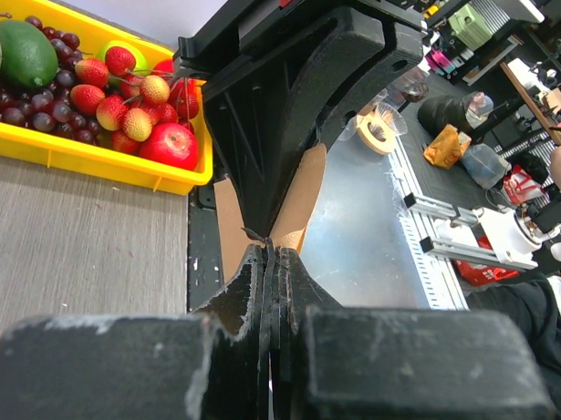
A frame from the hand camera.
(1) What's the distance to the spot at [205, 323] from the camera position? (in metres) Digits only.
Solution: 0.033
(2) Give me the range from the camera to the spot at [75, 285]. (in metres) Digits only.
Solution: 0.376
(3) How far does the camera sit from the spot at [491, 410]? (in metres) Digits only.
Solution: 0.029
(4) How far does the spot at [226, 205] sit from the spot at [75, 285]? (in metres) Digits only.
Solution: 0.255
(5) What's the distance to the spot at [62, 322] from the camera position? (in metres) Digits only.
Solution: 0.033
(6) Any idea how far the spot at [91, 308] is from the spot at [491, 410]? (in metres) Digits only.
Solution: 0.415
(7) For this image, determine the depth of the spot at [226, 205]. (in metres) Digits only.
Solution: 0.220
(8) From the camera, how far is the spot at [192, 338]? (in metres) Digits only.
Solution: 0.032
